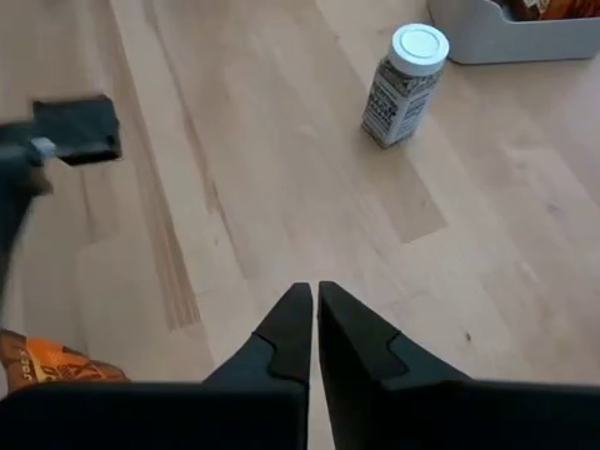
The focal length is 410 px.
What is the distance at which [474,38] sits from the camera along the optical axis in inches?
16.69

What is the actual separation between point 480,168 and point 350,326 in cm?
37.3

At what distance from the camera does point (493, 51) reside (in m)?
0.439

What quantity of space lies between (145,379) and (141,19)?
0.412 m

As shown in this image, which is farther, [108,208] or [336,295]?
[108,208]

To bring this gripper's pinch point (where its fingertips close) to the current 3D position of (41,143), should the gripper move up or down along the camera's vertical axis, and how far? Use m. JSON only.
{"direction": "up", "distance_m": 0.054}

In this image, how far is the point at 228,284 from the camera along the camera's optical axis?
0.343 meters

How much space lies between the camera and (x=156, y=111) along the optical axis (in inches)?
16.44

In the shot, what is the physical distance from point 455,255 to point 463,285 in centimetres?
2.7

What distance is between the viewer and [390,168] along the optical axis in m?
0.399

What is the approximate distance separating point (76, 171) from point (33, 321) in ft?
0.483

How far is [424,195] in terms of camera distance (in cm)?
38.8

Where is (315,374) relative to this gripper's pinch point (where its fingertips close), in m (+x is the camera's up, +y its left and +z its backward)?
(-0.097, -0.008, -0.204)

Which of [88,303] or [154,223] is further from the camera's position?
[154,223]

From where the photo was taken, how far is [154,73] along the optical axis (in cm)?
44.0

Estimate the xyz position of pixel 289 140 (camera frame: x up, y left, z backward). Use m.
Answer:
(0.085, 0.011, -0.408)

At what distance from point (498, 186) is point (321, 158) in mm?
169

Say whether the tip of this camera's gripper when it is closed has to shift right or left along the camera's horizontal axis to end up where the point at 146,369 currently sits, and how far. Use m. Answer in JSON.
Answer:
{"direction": "left", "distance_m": 0.125}

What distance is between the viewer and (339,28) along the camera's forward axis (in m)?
0.478

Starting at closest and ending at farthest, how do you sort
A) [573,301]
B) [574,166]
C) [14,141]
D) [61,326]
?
[14,141], [61,326], [573,301], [574,166]

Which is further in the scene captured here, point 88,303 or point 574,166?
point 574,166

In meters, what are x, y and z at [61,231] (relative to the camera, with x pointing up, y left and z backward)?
(-0.006, 0.219, -0.356)

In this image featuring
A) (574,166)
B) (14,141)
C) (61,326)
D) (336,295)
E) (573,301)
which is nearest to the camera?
(336,295)

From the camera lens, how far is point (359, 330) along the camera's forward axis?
76 mm

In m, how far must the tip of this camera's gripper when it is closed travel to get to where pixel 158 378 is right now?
0.251

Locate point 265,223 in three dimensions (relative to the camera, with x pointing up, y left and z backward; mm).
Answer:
(2, 32, -369)

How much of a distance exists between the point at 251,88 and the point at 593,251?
36.1 centimetres
